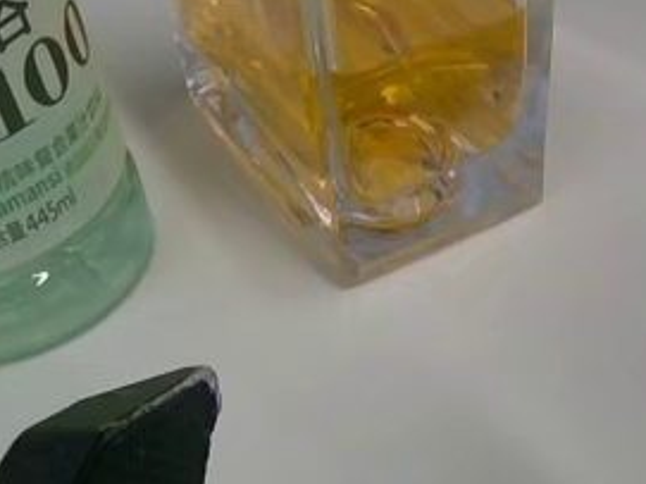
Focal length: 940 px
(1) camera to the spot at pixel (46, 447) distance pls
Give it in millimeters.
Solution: Close to 78 millimeters.
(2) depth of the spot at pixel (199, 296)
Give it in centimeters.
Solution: 20.0 centimeters.
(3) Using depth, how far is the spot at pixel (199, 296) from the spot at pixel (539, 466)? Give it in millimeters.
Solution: About 80 millimeters apart.
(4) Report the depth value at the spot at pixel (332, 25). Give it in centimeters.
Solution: Roughly 17.0 centimeters.
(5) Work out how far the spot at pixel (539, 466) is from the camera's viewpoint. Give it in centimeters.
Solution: Maybe 15.7 centimeters.
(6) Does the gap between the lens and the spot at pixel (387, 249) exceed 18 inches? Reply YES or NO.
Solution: NO
